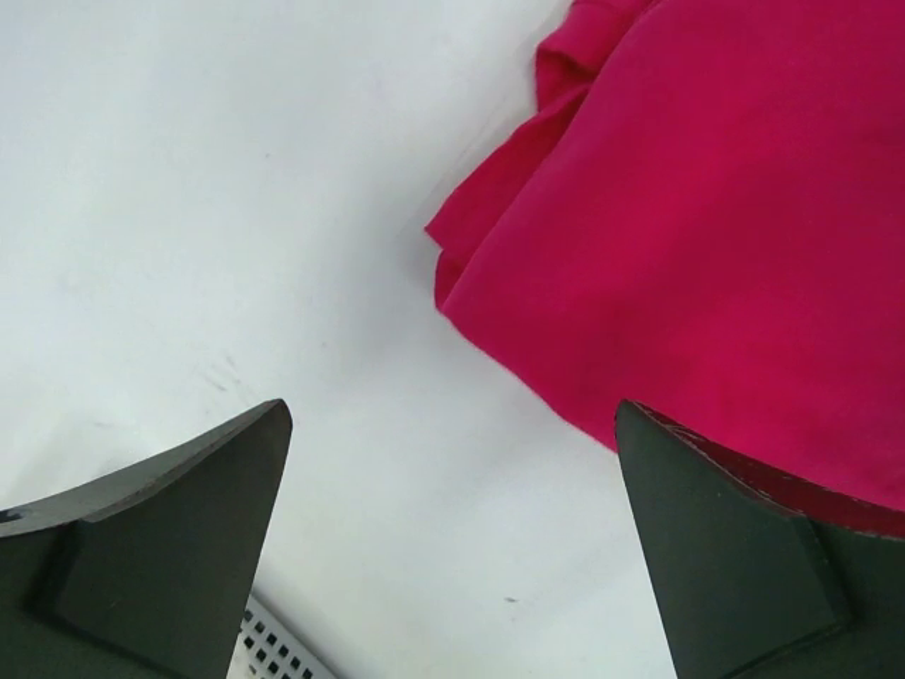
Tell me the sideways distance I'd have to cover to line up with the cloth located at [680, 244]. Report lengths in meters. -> 0.077 to the right
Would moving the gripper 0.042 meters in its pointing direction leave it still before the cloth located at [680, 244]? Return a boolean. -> True
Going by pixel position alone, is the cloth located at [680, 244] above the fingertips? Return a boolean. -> True
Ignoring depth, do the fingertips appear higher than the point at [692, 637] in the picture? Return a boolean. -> True
